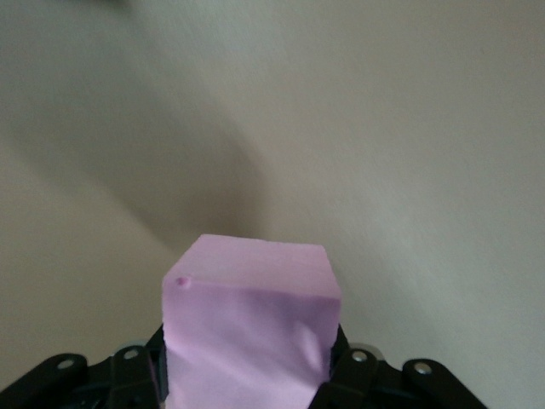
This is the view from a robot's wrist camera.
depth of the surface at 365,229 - 241 millimetres
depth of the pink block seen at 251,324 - 113 millimetres
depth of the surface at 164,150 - 224 millimetres
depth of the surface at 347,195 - 234 millimetres
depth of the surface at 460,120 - 221 millimetres
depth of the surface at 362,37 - 207 millimetres
